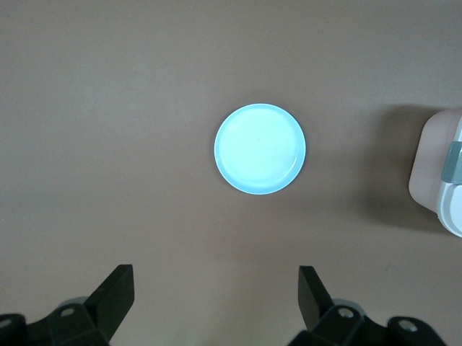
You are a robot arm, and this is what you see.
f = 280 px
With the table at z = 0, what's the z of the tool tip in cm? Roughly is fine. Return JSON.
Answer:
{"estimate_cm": 44}
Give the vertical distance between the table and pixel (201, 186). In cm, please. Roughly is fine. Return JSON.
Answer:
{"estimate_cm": 0}
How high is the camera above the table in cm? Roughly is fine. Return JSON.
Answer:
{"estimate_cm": 59}
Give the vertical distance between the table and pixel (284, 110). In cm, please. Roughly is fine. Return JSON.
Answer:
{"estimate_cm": 2}
